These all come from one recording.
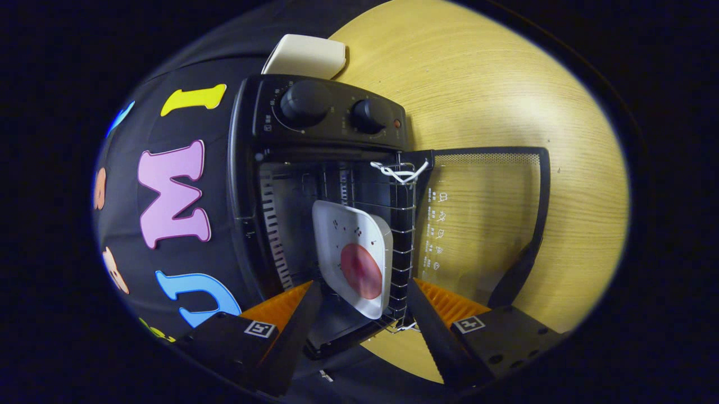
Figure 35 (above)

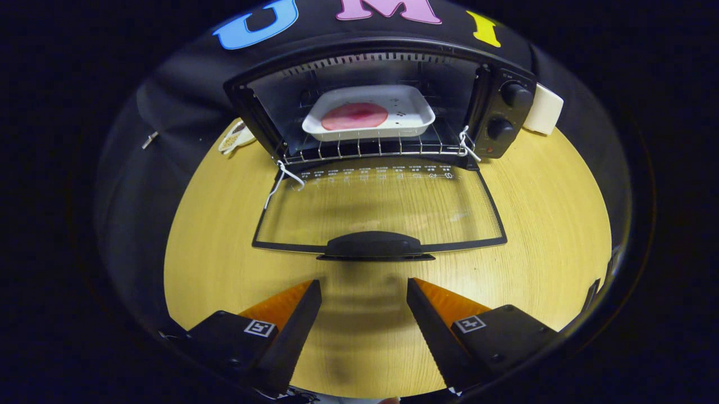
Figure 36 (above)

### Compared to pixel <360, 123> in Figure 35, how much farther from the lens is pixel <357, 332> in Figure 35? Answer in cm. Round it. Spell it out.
Five centimetres.

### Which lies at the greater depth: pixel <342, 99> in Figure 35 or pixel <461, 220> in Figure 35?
Pixel <461, 220> in Figure 35.

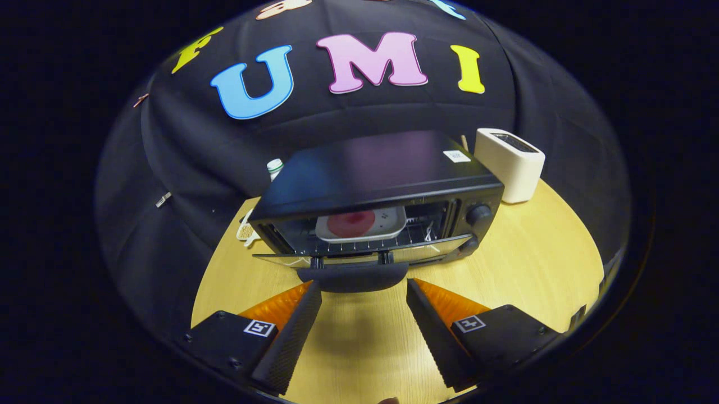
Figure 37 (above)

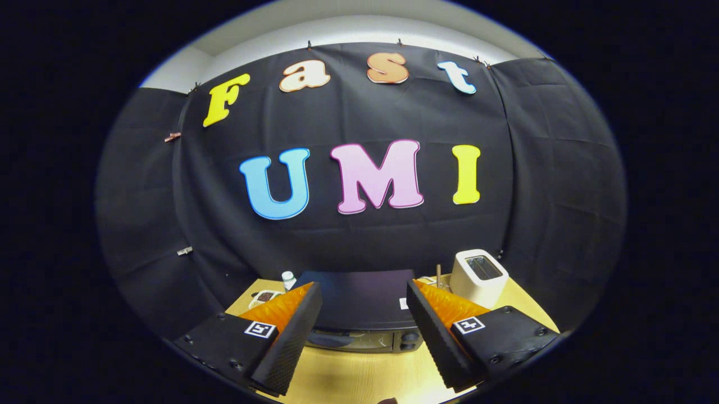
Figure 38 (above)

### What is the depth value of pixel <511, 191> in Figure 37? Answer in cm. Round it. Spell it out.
Thirty-four centimetres.

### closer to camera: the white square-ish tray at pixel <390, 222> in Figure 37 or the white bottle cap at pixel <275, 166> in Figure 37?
The white square-ish tray.

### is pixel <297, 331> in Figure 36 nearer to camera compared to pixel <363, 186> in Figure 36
Yes.

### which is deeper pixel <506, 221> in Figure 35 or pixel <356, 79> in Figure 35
Pixel <356, 79> in Figure 35.

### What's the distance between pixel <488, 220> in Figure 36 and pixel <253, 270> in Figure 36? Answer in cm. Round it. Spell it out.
Thirty centimetres.

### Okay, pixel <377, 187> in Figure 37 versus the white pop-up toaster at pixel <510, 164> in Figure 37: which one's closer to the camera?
Pixel <377, 187> in Figure 37.

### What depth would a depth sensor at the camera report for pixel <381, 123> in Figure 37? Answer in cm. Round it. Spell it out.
Sixty centimetres.

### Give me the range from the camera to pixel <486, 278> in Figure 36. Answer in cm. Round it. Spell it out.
Sixteen centimetres.

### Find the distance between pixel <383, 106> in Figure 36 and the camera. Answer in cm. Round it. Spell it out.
Nineteen centimetres.

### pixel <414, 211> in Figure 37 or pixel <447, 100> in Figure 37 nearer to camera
Pixel <414, 211> in Figure 37.

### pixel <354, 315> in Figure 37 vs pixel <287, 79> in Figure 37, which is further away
Pixel <287, 79> in Figure 37.

